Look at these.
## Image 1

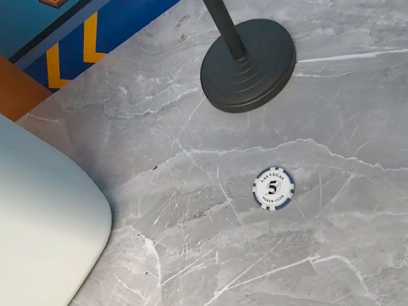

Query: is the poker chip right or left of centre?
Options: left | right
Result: right
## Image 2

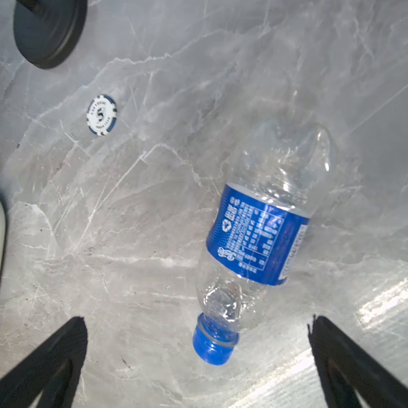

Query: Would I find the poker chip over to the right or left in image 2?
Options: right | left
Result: left
